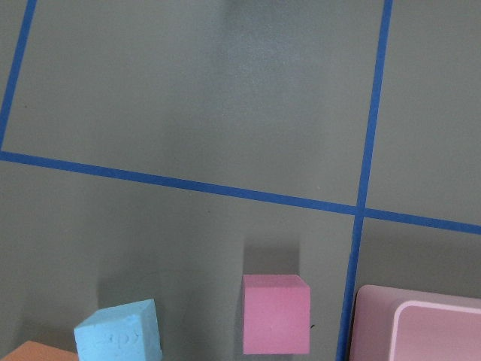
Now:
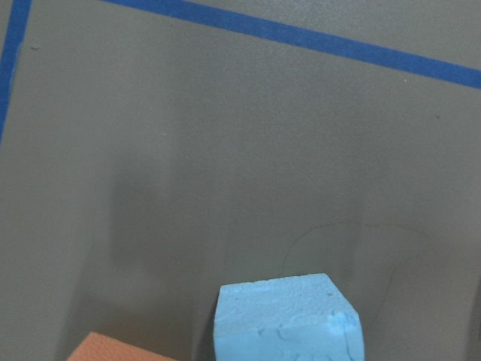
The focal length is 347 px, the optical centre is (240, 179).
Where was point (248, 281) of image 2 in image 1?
[113, 306]
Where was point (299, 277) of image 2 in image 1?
[139, 301]
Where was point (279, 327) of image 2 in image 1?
[103, 323]
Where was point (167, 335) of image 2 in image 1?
[70, 339]
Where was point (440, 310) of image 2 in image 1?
[218, 315]
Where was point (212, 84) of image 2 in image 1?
[90, 203]
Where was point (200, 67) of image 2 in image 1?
[83, 194]
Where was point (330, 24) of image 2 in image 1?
[149, 168]
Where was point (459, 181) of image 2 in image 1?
[222, 244]
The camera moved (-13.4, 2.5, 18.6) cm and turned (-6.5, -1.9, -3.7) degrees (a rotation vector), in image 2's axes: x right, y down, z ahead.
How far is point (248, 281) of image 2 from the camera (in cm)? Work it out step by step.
Match in image 1: (113, 306)
Lens distortion: small
Corrected for the turn = (113, 306) rotated by (6.5, 1.9, 3.7) degrees = (123, 254)
Disparity in x = 123 − 248 = -125 px
Pixels from centre = 123 − 240 = -117 px
Depth = (focal length × move right − pixels from centre × move ahead) / disparity = (347 × (-13.4) − (-117) × 18.6) / (-125) = (-4649.8 − (-2176.2)) / (-125) = -2473.6 / (-125) = 19.8 cm
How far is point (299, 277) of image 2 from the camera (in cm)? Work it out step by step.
Match in image 1: (139, 301)
Lens distortion: small
Corrected for the turn = (139, 301) rotated by (6.5, 1.9, 3.7) degrees = (148, 251)
Disparity in x = 148 − 299 = -151 px
Pixels from centre = 148 − 240 = -92 px
Depth = (focal length × move right − pixels from centre × move ahead) / disparity = (347 × (-13.4) − (-92) × 18.6) / (-151) = (-4649.8 − (-1711.2)) / (-151) = -2938.6 / (-151) = 19.5 cm
